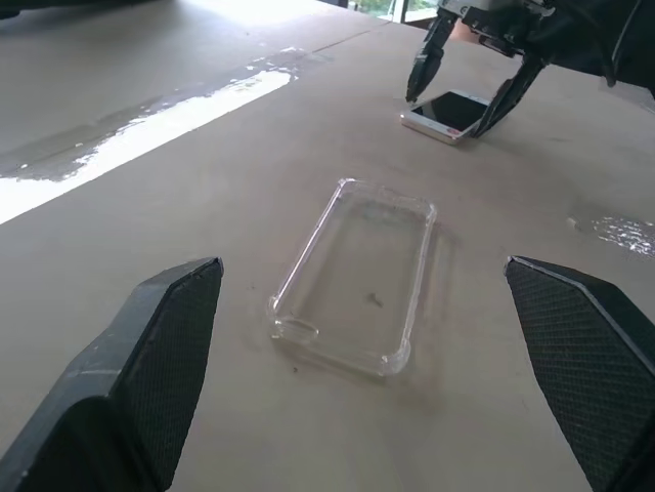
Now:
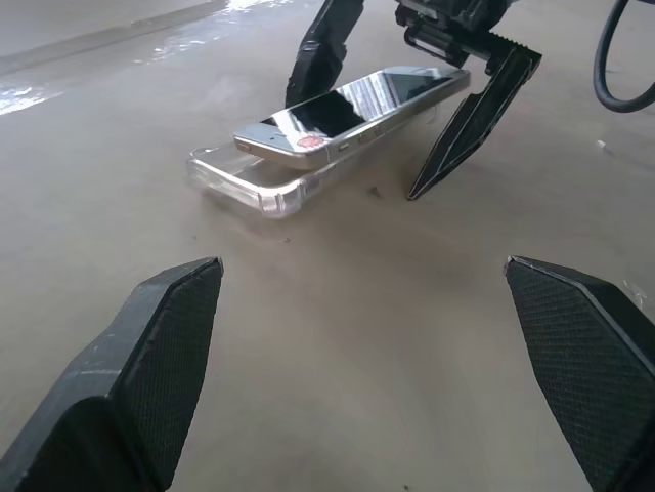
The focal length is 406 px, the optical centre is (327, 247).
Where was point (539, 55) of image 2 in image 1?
moved
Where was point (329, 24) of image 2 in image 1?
moved
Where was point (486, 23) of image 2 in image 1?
moved
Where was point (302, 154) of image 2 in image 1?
moved
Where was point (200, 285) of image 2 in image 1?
on the gripper
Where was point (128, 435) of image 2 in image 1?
on the gripper
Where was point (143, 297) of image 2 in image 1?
on the gripper
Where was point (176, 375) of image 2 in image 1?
on the gripper
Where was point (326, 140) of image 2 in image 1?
moved
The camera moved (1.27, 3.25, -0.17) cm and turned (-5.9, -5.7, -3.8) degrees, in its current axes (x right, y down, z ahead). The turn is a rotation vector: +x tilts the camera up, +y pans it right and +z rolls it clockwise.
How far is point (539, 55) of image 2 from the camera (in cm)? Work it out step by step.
Match in image 1: it moved, so can't triangulate
Depth ≈ 17.5 cm
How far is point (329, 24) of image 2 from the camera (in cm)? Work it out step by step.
Match in image 1: it moved, so can't triangulate
Depth ≈ 19.9 cm
